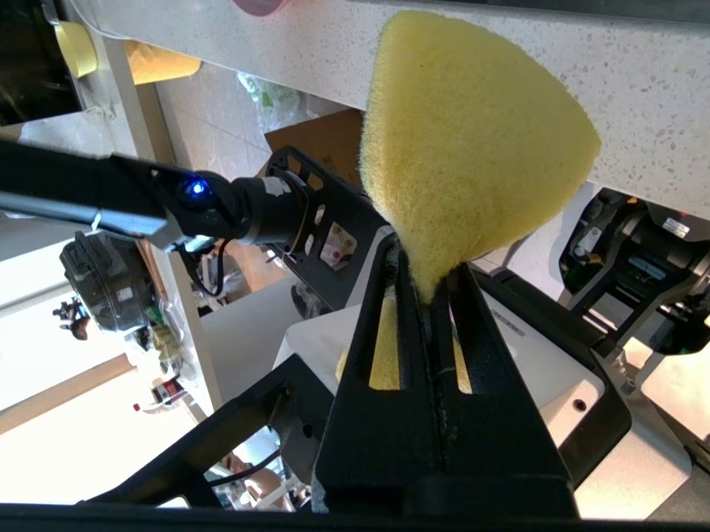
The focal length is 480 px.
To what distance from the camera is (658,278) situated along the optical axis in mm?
906

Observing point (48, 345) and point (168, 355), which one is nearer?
point (168, 355)

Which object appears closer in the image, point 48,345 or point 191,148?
point 191,148

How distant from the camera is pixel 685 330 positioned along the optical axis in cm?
97.2

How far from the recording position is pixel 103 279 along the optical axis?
141.7 cm

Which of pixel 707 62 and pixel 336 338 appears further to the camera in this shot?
pixel 336 338

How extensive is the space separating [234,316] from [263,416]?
185.4cm

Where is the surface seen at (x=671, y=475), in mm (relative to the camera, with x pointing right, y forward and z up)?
(249, 363, -165)

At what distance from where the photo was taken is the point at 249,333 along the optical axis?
2.05 metres

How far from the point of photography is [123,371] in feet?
11.46

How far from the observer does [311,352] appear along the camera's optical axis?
12.34 inches

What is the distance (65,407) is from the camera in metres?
3.23

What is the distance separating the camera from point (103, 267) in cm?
141.7

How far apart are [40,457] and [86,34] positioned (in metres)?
3.00

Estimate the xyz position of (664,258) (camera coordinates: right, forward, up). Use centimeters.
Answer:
(61.1, 91.6, 1.5)

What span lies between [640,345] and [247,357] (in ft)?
4.64

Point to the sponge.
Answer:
(470,141)

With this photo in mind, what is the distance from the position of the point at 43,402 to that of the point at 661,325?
143.27 inches
